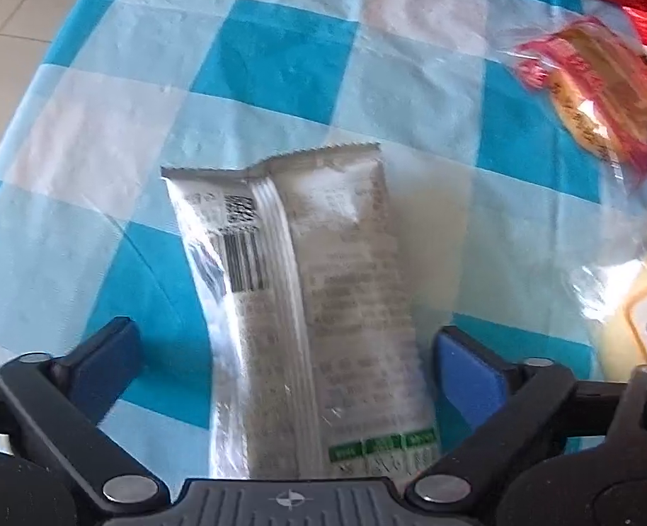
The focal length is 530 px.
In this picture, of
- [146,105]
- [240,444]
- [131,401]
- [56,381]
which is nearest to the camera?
[56,381]

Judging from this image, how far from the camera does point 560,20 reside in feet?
0.736

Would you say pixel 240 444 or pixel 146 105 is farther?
pixel 146 105

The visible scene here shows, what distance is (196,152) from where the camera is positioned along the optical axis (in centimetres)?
18.1

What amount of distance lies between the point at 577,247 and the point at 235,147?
0.130 m

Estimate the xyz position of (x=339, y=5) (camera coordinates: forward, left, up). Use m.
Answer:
(0.212, -0.008, 0.112)

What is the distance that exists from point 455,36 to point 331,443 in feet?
0.573

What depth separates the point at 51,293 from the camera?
0.159 m

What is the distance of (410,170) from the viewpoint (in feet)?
0.609

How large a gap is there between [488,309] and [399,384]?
0.163 ft

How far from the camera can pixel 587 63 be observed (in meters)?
0.180

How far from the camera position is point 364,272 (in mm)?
149

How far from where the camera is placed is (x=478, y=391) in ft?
0.407

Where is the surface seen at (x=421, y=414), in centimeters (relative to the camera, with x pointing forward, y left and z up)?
(13.8, -2.7, -4.1)

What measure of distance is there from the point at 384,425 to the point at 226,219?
0.071m

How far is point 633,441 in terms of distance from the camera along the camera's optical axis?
0.068m

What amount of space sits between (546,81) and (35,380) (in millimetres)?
198

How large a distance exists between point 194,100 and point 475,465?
164 millimetres

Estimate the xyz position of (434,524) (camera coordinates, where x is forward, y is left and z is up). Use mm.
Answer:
(58, -14, -32)

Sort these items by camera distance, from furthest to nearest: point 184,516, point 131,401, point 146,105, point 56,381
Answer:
point 146,105, point 131,401, point 56,381, point 184,516

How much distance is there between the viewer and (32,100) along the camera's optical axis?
0.605ft

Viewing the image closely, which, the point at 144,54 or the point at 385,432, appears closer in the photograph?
the point at 385,432
